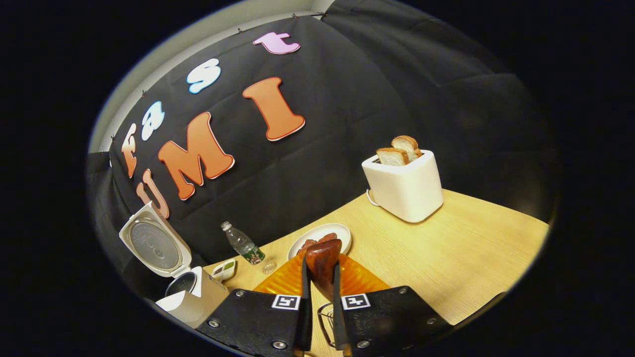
- Of point (x=311, y=69) and point (x=440, y=255), which lies nearer to the camera?
- point (x=440, y=255)
- Depth reading at point (x=442, y=167) (meters)?
- It's about 0.558 metres away.
- How far is point (x=442, y=167) located from point (x=311, y=69) (meters)?
- That's roughly 0.755 metres.
- How far apart are point (x=307, y=97) and point (x=309, y=174) in real space, point to point (meters)?
- Approximately 0.343 metres.
- Tell me the distance from the camera to point (x=287, y=69). (Unit: meters)
- It's about 0.488 metres away.
- I need the actual distance from point (x=440, y=255) to point (x=287, y=69), not the on-screen one. (Unit: meters)
- Around 0.823 metres, point to point.
